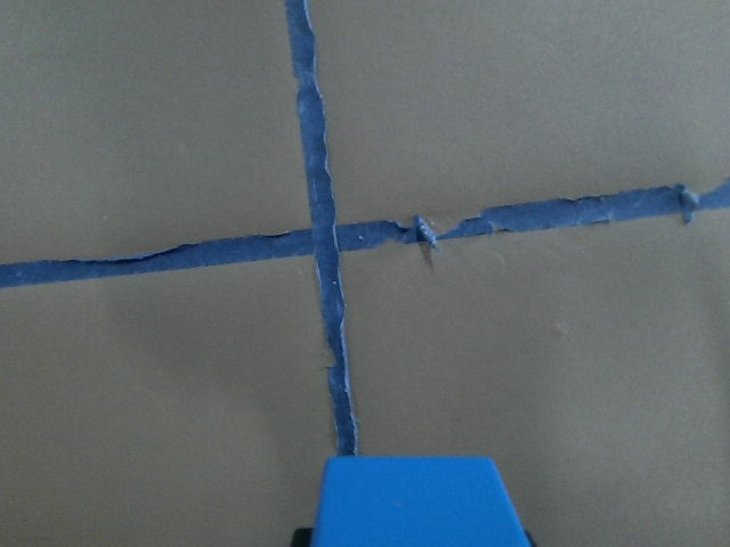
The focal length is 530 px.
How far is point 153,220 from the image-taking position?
0.209m

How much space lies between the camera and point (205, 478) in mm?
209

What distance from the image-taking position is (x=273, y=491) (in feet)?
0.670

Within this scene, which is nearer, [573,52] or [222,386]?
[573,52]

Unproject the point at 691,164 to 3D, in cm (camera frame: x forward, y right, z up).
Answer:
(17.5, 10.8, 3.6)

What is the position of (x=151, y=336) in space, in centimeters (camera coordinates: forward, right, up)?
(21.1, -8.6, -2.6)

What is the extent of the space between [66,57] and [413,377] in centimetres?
18.9

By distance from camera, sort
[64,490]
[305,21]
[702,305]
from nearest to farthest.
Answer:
[702,305] < [305,21] < [64,490]

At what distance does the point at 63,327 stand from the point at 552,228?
197mm

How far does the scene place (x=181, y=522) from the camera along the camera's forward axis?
0.693 feet

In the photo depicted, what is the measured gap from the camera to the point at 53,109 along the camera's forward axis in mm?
216

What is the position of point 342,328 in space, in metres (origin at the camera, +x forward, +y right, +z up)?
(0.197, -0.009, -0.021)

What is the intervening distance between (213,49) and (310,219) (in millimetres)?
76

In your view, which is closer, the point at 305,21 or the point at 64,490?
the point at 305,21

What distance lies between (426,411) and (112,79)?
0.179 meters

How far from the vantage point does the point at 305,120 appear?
0.648 ft

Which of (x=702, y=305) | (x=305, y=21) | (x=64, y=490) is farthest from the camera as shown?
(x=64, y=490)

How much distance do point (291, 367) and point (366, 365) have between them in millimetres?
29

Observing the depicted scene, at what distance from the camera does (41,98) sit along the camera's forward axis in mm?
217

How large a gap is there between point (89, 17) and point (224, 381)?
15.6 cm

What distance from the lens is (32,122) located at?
0.714 feet

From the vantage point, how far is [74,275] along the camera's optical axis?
216mm

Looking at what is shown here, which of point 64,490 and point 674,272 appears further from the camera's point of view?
point 64,490
